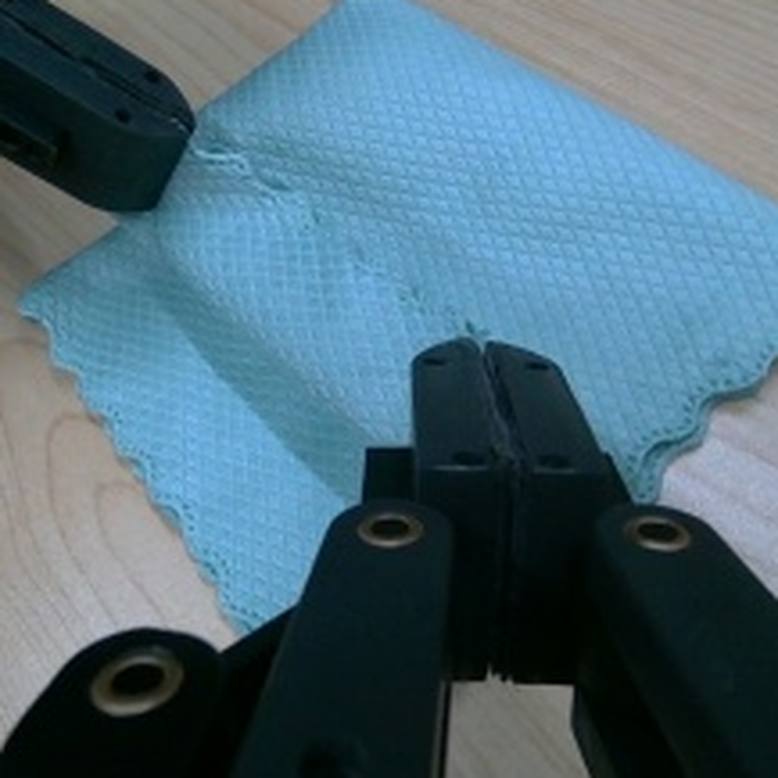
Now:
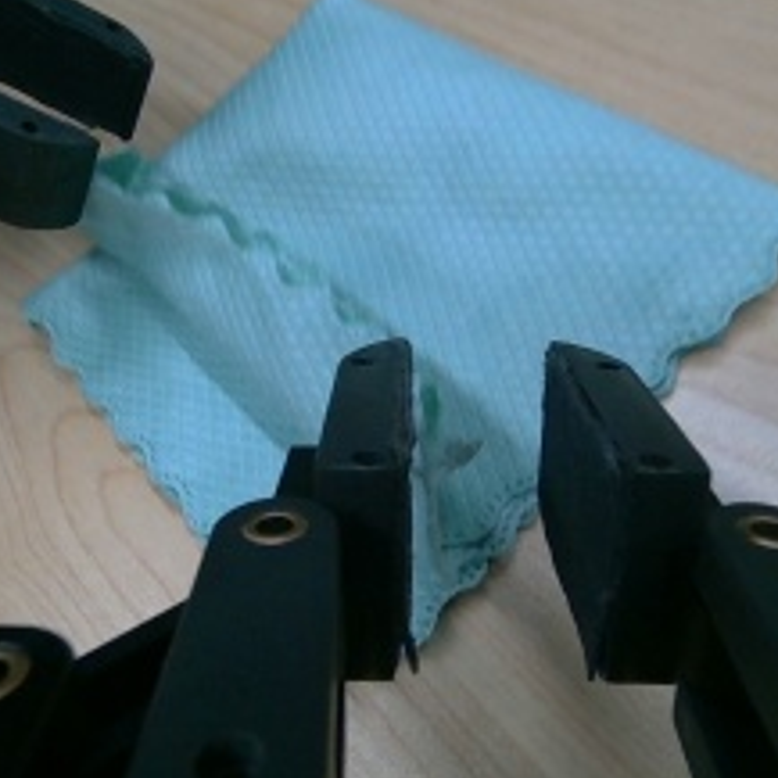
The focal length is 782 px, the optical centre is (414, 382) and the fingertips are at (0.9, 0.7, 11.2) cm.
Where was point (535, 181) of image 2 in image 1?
[572, 202]
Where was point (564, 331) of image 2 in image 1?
[593, 368]
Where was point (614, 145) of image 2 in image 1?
[657, 172]
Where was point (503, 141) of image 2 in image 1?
[541, 157]
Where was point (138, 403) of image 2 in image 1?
[139, 413]
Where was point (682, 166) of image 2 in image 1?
[727, 202]
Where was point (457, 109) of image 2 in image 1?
[494, 118]
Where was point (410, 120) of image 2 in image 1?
[444, 124]
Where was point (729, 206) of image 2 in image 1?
[774, 248]
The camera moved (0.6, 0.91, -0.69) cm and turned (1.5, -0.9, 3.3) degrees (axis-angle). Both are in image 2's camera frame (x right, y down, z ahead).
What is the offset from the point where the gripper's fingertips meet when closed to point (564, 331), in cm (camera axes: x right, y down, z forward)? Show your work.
In image 1: (593, 368)
Lens distortion: small
Corrected for the turn = (593, 368) rotated by (-1.5, 0.9, -3.3) degrees = (605, 378)
Parallax in y = 378 − 331 = 47 px
Pixels from centre = 378 − 382 = -4 px
Depth = (focal length × move down − pixels from centre × move ahead) / parallax = (782 × 0.91 − (-4) × (-0.69)) / 47 = (711.62 − 2.76) / 47 = 708.86 / 47 = 15.1 cm
Right of the camera = (x − centre x) × depth / focal length = (564 − 414) × 15.1 / 782 = 2.9 cm
Down from the camera = (y − centre y) × depth / focal length = (331 − 382) × 15.1 / 782 = -1.0 cm
Offset = (right, down, depth) − fingertips = (2.9, -1.0, 15.1) − (0.9, 0.7, 11.2) = (2.0, -1.7, 3.9) cm
Is that point where the fingertips would close? no
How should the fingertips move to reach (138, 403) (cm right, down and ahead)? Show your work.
In image 1: (139, 413)
Lens distortion: small
Corrected for the turn = (139, 413) rotated by (-1.5, 0.9, -3.3) degrees = (155, 449)
Parallax in y = 449 − 403 = 46 px
Pixels from centre = 449 − 382 = 67 px
Depth = (focal length × move down − pixels from centre × move ahead) / parallax = (782 × 0.91 − 67 × (-0.69)) / 46 = (711.62 − (-46.23)) / 46 = 757.85 / 46 = 16.5 cm
Right of the camera = (x − centre x) × depth / focal length = (138 − 414) × 16.5 / 782 = -5.8 cm
Down from the camera = (y − centre y) × depth / focal length = (403 − 382) × 16.5 / 782 = 0.4 cm
Offset = (right, down, depth) − fingertips = (-5.8, 0.4, 16.5) − (0.9, 0.7, 11.2) = (-6.7, -0.3, 5.3) cm
Is that point where the fingertips would close? no
